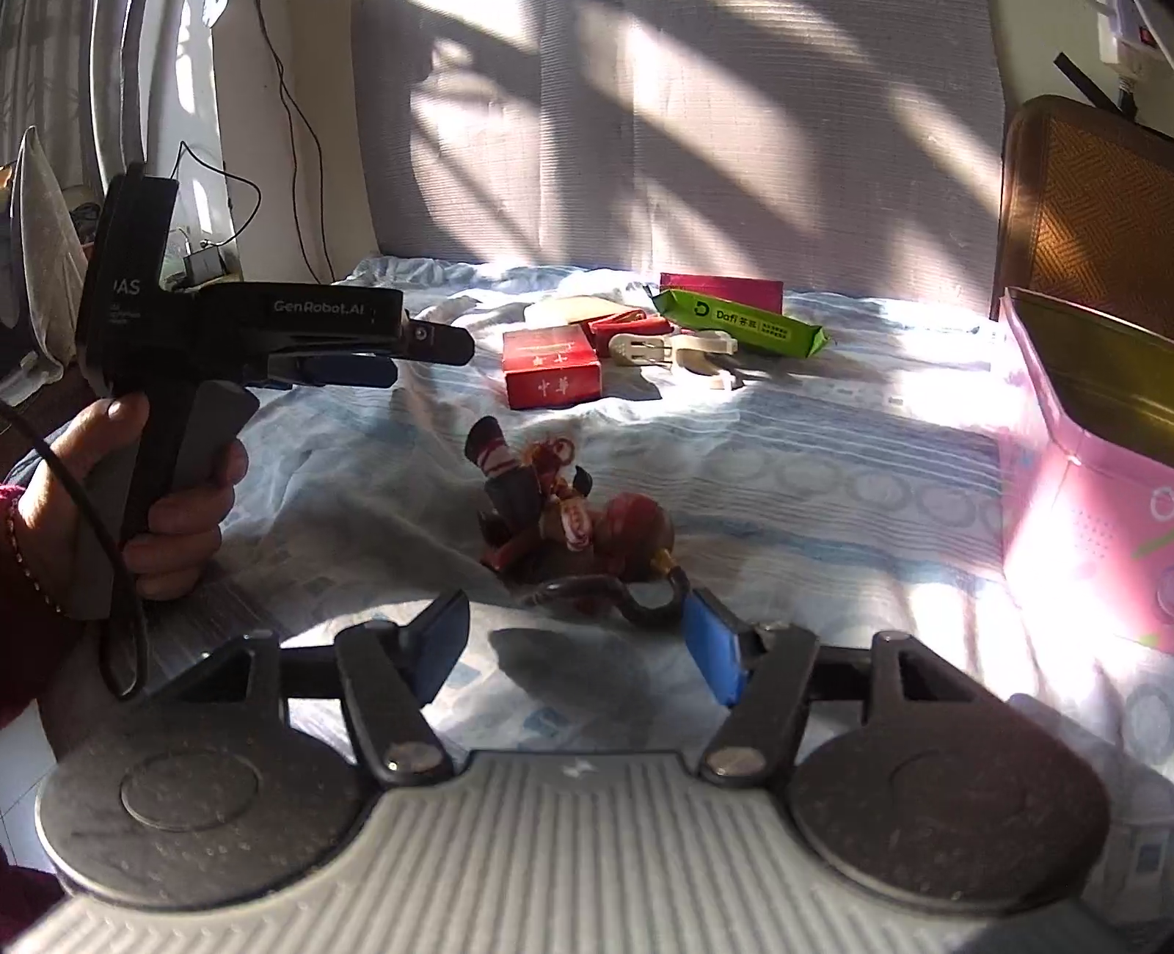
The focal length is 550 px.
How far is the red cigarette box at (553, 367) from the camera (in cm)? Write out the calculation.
True span ≈ 5.5 cm
Edge pixels: (504, 373), (599, 362)
Apparent span = √((599 − 504)² + (373 − 362)²) = 96 px
Depth = focal length × true span / apparent span = 550 × 5.5 / 96 = 31.5 cm
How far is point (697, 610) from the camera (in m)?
0.118
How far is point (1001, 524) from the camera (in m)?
0.191
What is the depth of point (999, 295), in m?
0.359
